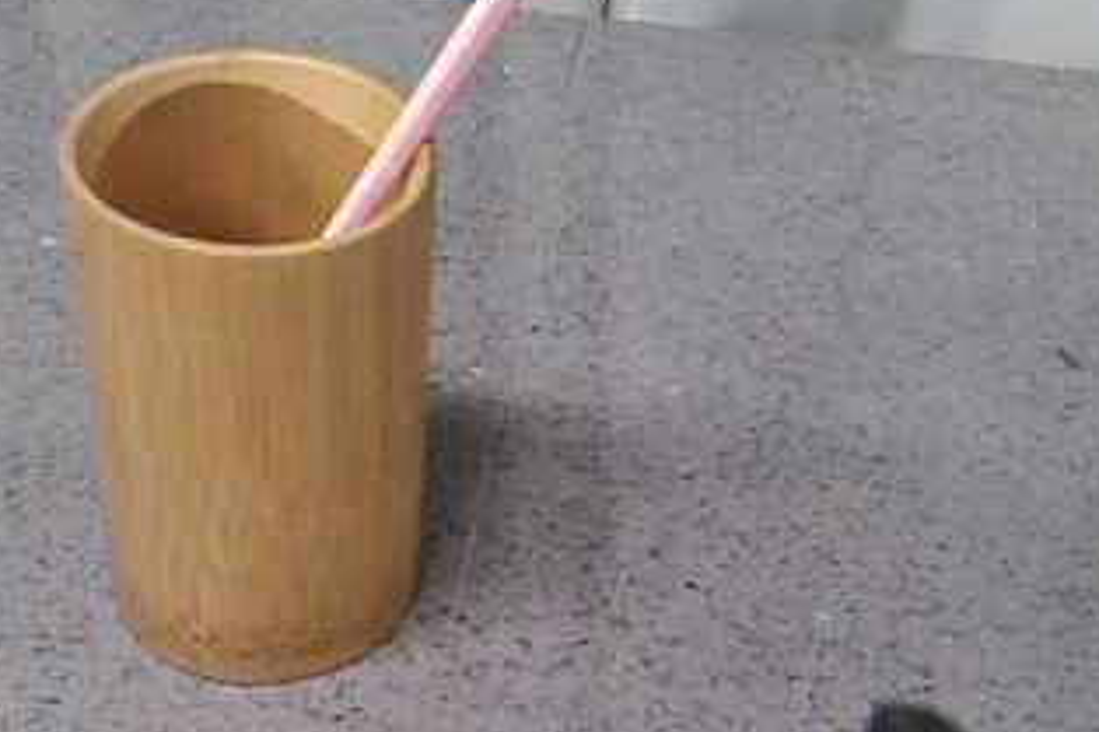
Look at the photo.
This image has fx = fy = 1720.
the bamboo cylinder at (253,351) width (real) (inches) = 2.8
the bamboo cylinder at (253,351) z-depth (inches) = 13.5
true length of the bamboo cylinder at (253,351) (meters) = 0.148
